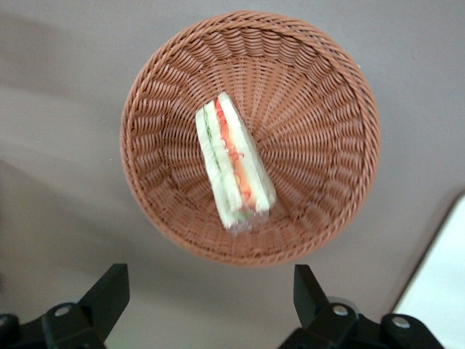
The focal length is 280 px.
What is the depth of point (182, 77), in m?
0.334
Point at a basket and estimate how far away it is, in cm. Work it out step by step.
Location: (328, 102)
Edge pixels: (121, 130), (379, 147)
Apparent size = √((379 - 121)² + (147 - 130)²) = 259 px
Physical size ≈ 28.7 cm
Distance from the camera = focal length · physical size / apparent size = 280 · 28.7 / 259 = 31.0 cm
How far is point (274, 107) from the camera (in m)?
0.340
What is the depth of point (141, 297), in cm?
46.2
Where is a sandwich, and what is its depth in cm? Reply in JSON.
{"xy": [234, 163], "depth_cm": 28.2}
